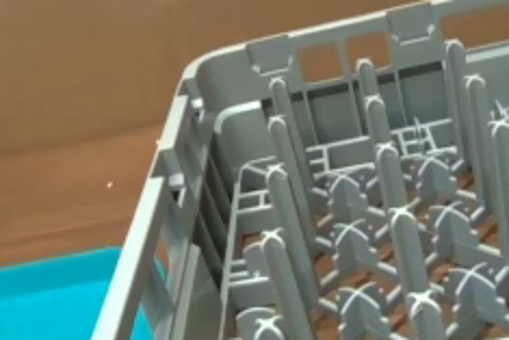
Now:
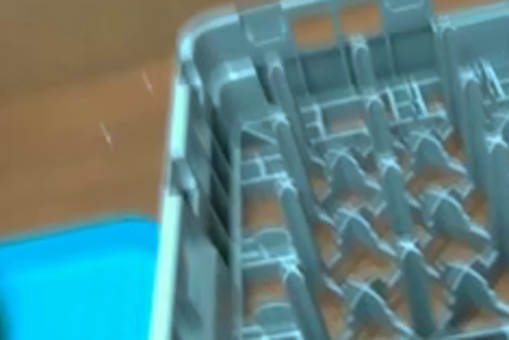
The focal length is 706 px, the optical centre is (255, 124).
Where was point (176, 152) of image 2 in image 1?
[163, 146]
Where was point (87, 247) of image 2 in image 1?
[71, 276]
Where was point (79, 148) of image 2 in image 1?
[79, 194]
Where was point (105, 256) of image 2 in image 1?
[88, 285]
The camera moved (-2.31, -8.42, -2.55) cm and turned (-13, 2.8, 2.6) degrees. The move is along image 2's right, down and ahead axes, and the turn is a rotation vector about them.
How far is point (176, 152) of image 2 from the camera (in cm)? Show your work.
Same point in image 1: (163, 146)
Lens distortion: small
Corrected for the turn = (163, 146) rotated by (13, -2.8, -2.6) degrees = (123, -11)
Shift in y = -11 − 152 = -163 px
Pixels from centre = -11 − 124 = -135 px
Depth = (focal length × move down − pixels from centre × move ahead) ÷ shift = (706 × (-8.42) − (-135) × (-2.55)) ÷ (-163) = (-5944.52 − 344.25) ÷ (-163) = -6288.77 ÷ (-163) = 38.6 cm
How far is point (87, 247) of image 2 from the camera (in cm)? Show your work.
Same point in image 1: (71, 276)
Lens distortion: small
Corrected for the turn = (71, 276) rotated by (13, -2.8, -2.6) degrees = (42, 123)
Shift in y = 123 − 247 = -124 px
Pixels from centre = 123 − 124 = -1 px
Depth = (focal length × move down − pixels from centre × move ahead) ÷ shift = (706 × (-8.42) − (-1) × (-2.55)) ÷ (-124) = (-5944.52 − 2.55) ÷ (-124) = -5947.07 ÷ (-124) = 48.0 cm
